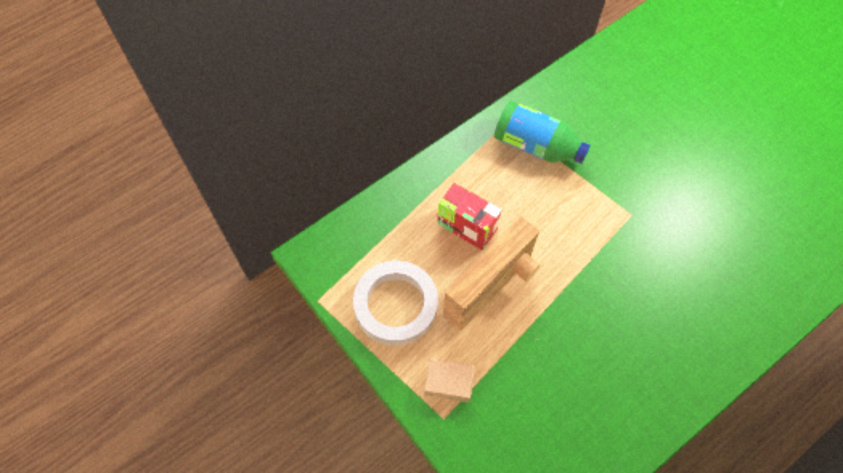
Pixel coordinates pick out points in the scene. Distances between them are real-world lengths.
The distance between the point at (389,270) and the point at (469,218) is 12.7 cm.
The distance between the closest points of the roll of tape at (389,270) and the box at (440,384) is 3.5 cm.
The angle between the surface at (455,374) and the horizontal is 0 degrees.
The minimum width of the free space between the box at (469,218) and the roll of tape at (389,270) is 7.7 cm.
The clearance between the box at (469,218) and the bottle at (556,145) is 11.5 cm.
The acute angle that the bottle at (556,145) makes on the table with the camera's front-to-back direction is 63 degrees.
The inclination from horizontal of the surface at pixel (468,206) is 0 degrees.
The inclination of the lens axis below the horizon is 65 degrees.
